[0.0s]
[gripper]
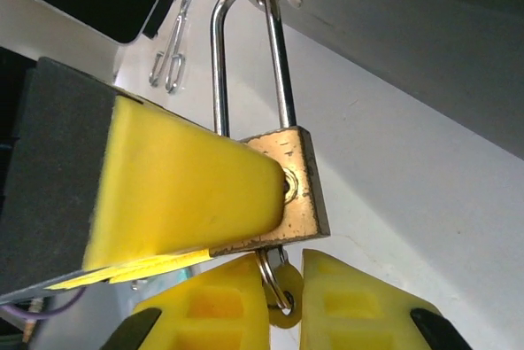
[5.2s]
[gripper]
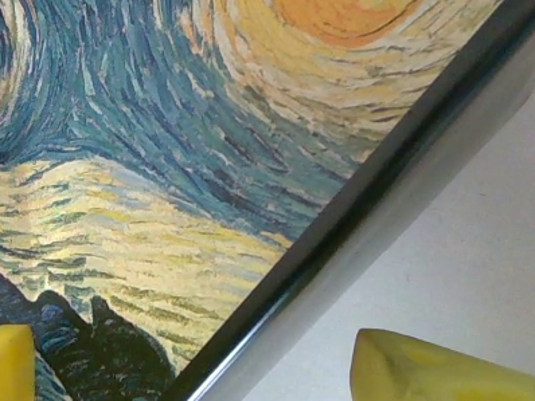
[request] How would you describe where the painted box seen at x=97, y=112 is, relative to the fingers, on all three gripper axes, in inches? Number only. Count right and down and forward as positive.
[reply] -0.7, -1.6, +0.6
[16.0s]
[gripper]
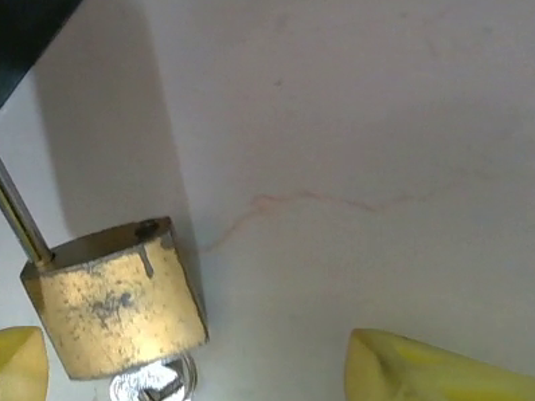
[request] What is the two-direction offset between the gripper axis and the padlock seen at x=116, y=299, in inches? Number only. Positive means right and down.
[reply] -0.6, -0.3
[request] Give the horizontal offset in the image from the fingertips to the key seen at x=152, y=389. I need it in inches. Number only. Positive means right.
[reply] -0.4
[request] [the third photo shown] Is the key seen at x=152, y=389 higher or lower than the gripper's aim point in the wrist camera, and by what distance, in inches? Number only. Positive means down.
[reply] +0.9
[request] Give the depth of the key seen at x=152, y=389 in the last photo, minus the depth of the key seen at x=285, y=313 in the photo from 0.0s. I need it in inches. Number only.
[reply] 1.3
